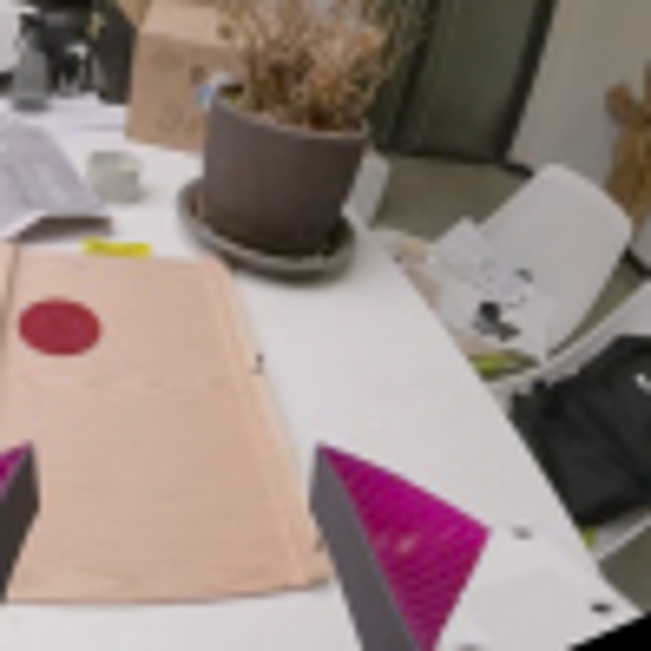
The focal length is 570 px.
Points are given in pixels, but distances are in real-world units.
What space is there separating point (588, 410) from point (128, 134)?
102.8 centimetres

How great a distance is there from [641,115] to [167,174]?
9.839ft

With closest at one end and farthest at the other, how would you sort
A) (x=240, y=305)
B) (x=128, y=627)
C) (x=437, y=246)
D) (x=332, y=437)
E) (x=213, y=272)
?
(x=128, y=627) → (x=332, y=437) → (x=240, y=305) → (x=213, y=272) → (x=437, y=246)

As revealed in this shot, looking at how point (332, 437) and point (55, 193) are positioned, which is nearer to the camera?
point (332, 437)

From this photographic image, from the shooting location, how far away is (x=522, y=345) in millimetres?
1308

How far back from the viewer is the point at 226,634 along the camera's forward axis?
38.0 cm

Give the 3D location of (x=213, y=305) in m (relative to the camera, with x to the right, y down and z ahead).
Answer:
(-0.134, -0.023, 0.683)

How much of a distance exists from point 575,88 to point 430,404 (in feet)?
12.234

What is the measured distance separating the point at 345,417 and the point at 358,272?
30.3cm

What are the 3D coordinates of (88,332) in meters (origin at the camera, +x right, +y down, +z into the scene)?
(-0.247, 0.011, 0.571)

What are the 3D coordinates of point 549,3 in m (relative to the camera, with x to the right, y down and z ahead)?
(1.721, -2.109, 3.351)

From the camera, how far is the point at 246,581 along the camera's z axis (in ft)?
1.370

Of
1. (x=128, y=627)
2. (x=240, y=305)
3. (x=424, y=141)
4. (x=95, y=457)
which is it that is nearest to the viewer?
(x=128, y=627)

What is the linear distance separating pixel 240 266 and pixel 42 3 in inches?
82.93

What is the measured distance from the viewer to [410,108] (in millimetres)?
3361

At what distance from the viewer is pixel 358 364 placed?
0.679 meters

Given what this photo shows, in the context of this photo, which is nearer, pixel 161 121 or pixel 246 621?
pixel 246 621

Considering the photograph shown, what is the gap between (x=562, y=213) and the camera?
1.458 m

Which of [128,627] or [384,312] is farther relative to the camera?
[384,312]

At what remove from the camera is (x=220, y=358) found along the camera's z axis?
612 millimetres

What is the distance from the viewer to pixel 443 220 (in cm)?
295.3

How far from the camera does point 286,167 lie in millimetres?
690

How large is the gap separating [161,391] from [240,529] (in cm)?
16.8
